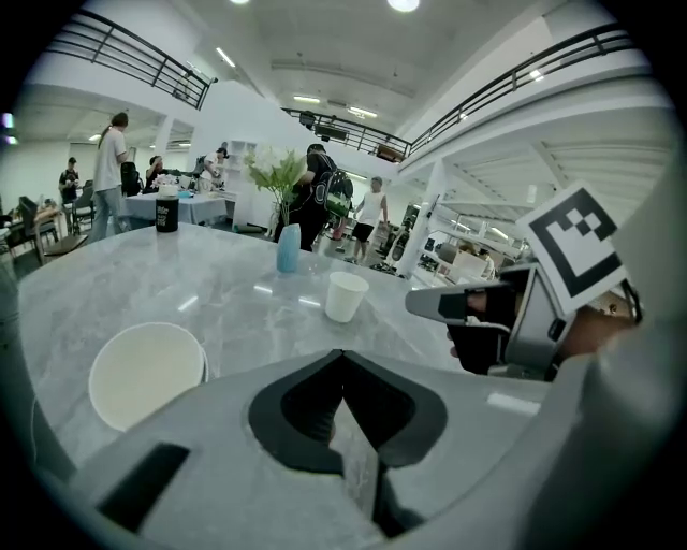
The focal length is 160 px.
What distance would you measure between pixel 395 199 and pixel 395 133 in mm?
2324

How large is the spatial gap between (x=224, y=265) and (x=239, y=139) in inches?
160.68

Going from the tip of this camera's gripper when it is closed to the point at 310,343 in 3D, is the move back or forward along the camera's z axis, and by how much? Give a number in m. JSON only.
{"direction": "forward", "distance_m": 0.113}

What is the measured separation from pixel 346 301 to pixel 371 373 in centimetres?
19.5

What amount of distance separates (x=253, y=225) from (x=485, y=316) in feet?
12.764

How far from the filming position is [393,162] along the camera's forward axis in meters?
4.394

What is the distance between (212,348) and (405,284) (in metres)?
0.607

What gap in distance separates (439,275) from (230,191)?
4.613 m

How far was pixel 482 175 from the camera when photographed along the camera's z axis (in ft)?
8.007

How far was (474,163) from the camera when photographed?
216.9 cm

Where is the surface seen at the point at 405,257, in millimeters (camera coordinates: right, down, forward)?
(1135, -243, 2881)

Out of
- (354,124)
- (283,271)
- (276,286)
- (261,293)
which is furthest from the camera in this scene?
(354,124)

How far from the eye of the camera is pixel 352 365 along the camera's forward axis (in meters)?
0.088

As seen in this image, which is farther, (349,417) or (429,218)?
(429,218)

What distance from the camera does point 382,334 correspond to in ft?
0.947

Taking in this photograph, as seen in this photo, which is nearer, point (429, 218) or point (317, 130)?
point (429, 218)

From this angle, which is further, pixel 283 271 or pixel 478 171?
pixel 478 171

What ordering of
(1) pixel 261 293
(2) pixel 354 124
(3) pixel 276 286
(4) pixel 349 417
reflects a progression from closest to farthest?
(4) pixel 349 417, (1) pixel 261 293, (3) pixel 276 286, (2) pixel 354 124

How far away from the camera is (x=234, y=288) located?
27.6cm

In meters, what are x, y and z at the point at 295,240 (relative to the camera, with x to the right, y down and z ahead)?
(-0.117, -0.074, 0.383)

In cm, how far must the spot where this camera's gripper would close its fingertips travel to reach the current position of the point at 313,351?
12.6

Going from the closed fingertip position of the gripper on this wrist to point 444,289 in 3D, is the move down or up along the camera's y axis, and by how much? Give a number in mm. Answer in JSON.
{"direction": "up", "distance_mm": 37}

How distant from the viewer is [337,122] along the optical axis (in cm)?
397.3

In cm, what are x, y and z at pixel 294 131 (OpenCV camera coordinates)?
(-104.4, -295.6, 274.5)

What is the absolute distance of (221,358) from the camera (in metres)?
0.150

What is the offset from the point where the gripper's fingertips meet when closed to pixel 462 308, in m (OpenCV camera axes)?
(0.082, -0.024, -0.004)

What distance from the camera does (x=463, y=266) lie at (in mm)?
1658
